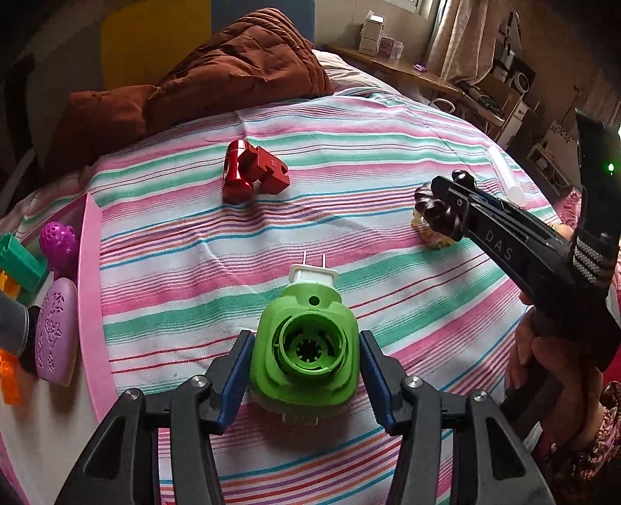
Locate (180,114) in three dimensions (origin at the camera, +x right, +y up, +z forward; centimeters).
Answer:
(-16.2, 20.4, 22.9)

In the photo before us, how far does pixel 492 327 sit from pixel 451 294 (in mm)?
51

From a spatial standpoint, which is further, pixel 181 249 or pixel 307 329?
pixel 181 249

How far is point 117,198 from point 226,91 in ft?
0.652

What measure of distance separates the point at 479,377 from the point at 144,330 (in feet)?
0.757

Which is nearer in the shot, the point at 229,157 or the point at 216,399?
the point at 216,399

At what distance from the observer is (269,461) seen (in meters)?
0.094

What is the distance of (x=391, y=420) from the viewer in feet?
0.203

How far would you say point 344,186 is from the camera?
21.1cm

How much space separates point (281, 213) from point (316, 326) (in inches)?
4.31

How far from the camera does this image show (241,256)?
0.156m

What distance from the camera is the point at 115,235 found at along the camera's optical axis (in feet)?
0.489

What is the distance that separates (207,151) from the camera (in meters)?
0.215

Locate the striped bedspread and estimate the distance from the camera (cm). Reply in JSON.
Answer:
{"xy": [349, 162], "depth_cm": 23.2}

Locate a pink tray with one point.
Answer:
(91, 272)

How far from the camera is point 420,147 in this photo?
0.924 ft

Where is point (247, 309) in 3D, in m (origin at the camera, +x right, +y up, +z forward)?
(-0.034, -0.022, 0.138)

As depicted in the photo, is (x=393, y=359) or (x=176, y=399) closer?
(x=176, y=399)

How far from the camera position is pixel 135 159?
0.661ft
